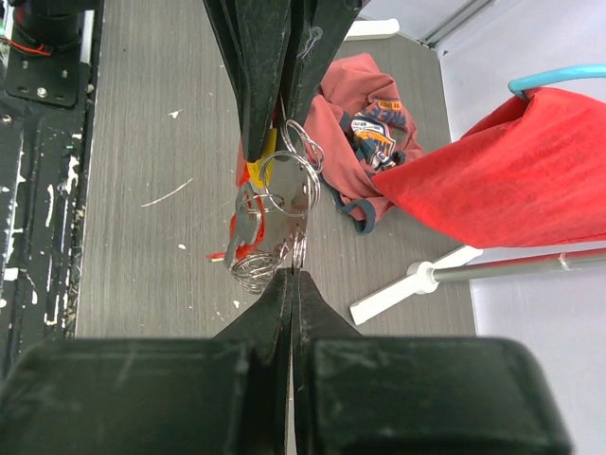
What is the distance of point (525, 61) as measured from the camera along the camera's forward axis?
28.48 inches

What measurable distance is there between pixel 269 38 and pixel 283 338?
0.092 meters

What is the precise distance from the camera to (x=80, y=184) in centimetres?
44.4

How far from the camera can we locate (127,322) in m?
0.437

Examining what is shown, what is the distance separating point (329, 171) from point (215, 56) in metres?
0.251

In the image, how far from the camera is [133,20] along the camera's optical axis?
0.521 meters

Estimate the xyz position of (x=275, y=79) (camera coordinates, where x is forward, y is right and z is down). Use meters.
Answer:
(0.131, -0.008, -0.054)

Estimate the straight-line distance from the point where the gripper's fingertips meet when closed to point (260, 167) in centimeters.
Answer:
5.0

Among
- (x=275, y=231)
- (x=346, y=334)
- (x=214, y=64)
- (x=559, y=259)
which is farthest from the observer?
(x=214, y=64)

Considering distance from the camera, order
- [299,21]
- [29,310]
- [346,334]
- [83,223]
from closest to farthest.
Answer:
[346,334] < [299,21] < [29,310] < [83,223]

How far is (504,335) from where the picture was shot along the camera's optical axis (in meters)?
0.722

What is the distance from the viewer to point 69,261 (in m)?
0.421

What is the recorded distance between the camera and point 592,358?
1.960 ft

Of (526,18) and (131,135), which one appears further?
(526,18)

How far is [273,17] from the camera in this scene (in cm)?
11.2

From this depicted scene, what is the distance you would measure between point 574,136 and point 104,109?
53.4cm

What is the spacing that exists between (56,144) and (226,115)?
23.1 cm

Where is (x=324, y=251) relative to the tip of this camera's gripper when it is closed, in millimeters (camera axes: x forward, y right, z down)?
(451, 45, 14)

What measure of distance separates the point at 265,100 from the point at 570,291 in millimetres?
702

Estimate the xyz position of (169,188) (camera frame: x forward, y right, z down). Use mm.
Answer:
(496, -172, -58)

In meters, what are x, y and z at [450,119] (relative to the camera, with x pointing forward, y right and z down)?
(0.859, 0.354, -0.260)

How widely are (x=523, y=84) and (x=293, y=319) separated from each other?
34.6 centimetres

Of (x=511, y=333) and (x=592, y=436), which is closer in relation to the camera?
(x=592, y=436)

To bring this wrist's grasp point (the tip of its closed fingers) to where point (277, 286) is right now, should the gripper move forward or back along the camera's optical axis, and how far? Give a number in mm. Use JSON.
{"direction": "back", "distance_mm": 31}

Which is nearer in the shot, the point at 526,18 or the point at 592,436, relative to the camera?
the point at 592,436

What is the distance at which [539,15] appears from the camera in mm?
707

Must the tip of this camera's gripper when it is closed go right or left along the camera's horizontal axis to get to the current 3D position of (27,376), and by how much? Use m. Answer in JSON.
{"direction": "left", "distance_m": 0.022}
